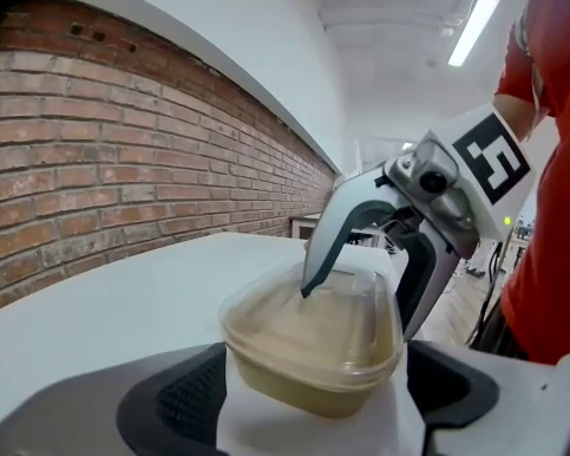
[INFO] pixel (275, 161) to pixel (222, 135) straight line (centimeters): 52.2
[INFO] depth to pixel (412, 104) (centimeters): 241.4
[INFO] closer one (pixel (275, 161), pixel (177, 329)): pixel (177, 329)
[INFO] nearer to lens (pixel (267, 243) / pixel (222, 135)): pixel (267, 243)
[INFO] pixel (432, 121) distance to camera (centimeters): 230.0
